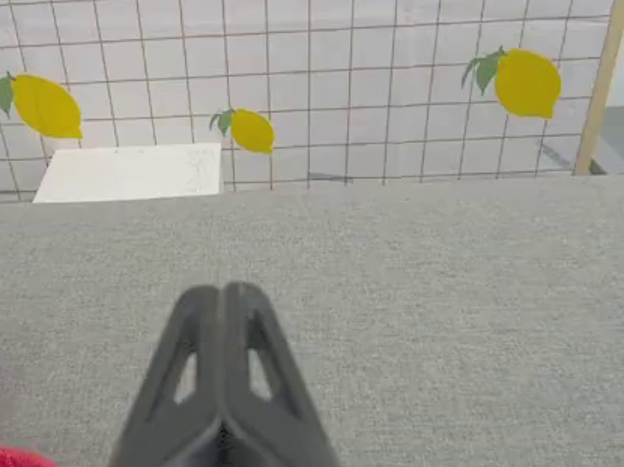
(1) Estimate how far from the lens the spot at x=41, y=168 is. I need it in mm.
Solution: 927 mm
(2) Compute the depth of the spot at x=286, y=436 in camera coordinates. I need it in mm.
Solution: 77 mm
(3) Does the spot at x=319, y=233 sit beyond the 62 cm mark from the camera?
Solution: no
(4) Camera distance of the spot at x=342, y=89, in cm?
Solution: 91.0 cm
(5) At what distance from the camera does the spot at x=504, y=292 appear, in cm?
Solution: 34.4 cm
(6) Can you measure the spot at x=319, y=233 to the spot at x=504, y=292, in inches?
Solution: 3.8 in
